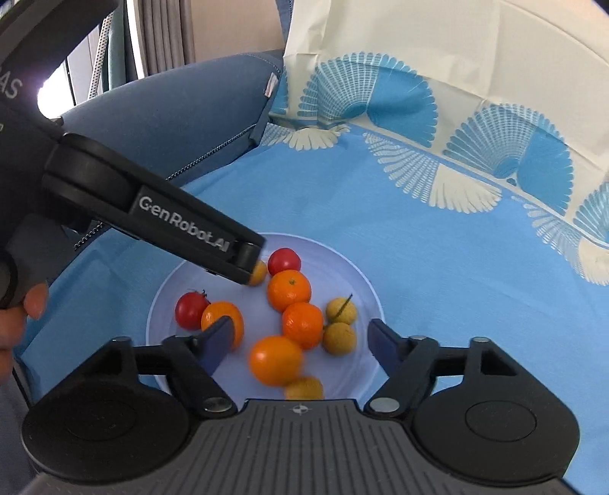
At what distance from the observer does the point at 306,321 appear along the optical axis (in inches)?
8.19

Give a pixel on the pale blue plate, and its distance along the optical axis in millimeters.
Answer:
(365, 289), 244 millimeters

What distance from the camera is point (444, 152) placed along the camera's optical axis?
432 millimetres

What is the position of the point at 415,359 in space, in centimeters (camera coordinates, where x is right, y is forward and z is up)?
(3.5, 7.9, -3.2)

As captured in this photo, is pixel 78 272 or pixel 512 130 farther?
pixel 512 130

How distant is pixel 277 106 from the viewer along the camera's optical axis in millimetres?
494

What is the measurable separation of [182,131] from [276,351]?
0.321 m

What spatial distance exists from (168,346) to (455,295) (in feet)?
0.897

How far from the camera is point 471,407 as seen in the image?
50 millimetres

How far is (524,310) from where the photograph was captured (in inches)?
9.66

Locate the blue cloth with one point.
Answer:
(438, 259)

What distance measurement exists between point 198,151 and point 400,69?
355 millimetres

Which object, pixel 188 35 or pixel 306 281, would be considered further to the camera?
pixel 188 35

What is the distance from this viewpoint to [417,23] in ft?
1.082

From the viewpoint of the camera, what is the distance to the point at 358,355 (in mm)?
212

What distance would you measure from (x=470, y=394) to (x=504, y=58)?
0.523 metres

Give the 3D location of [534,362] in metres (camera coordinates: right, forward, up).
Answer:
(0.236, 0.202, -0.108)

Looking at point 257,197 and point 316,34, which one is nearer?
point 257,197

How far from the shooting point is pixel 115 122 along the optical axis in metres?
0.261
